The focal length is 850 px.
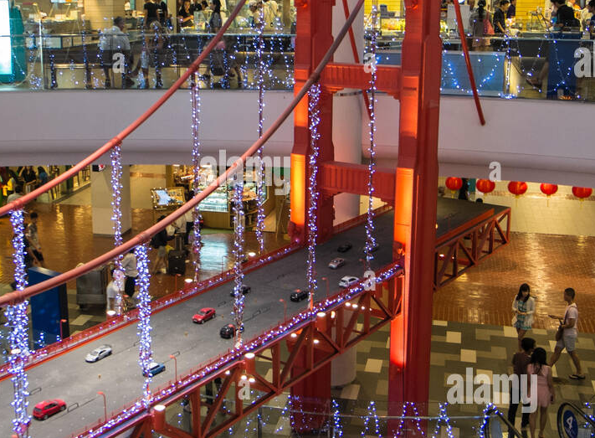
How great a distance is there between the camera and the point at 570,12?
12941mm

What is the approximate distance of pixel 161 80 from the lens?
12374 millimetres

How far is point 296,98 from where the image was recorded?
9.04m

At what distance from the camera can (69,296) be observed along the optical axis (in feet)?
49.2

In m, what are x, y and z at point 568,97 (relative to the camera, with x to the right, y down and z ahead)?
(3.45, -1.55, 11.01)

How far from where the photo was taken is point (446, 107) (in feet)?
37.4

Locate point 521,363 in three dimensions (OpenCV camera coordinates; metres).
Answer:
(2.66, 1.72, 10.25)

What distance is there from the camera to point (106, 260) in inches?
242

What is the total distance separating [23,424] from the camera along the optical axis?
5538 millimetres

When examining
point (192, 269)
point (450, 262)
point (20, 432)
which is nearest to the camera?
point (20, 432)

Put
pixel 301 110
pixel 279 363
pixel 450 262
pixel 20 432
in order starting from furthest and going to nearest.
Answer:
pixel 450 262
pixel 301 110
pixel 279 363
pixel 20 432

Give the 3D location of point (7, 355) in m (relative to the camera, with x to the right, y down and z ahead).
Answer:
(-3.46, 1.63, 9.92)

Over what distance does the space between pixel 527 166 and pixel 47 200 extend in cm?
1293

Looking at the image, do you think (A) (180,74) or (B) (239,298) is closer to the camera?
(B) (239,298)

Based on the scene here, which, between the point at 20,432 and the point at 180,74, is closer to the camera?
the point at 20,432

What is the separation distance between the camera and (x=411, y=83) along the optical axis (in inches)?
346

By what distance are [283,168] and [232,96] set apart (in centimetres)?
642

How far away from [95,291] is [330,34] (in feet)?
22.0

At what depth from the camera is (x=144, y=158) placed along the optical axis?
499 inches

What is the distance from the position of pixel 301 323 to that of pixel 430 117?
2648 millimetres

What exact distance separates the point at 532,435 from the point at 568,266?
776 cm

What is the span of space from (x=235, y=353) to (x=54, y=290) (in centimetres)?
464
